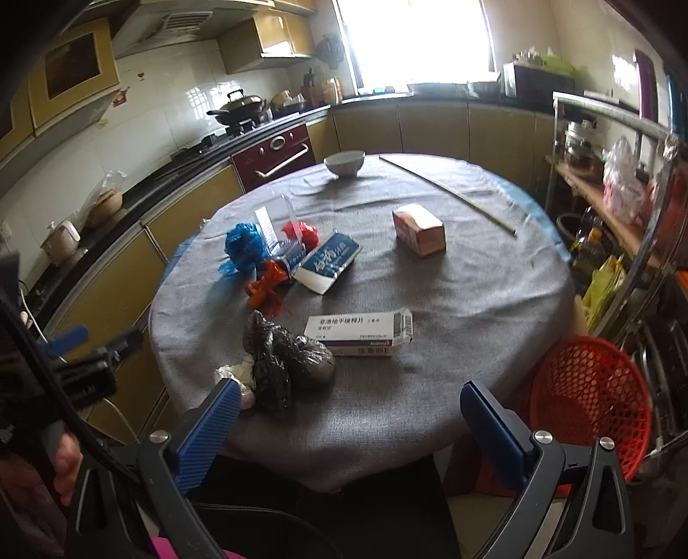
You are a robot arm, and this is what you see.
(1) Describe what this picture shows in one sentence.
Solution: A gripper faces a round, cloth-covered table in a kitchen, with small boxes, crumpled plastic bags, a bowl and a long stick on it.
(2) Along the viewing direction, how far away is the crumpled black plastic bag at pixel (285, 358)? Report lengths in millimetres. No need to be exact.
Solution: 246 mm.
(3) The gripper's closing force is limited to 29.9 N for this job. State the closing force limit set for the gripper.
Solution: 29.9 N
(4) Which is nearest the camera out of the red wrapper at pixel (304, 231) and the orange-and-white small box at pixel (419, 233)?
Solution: The orange-and-white small box.
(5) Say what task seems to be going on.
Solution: A gripper seems to be about to pick up or sort items on the table.
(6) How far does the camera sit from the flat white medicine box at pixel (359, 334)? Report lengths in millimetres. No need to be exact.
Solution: 283 mm.
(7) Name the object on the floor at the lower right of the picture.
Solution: It is a red plastic basket with holes in it.
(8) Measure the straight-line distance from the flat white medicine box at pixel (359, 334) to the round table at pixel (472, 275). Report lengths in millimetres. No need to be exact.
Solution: 182 mm.
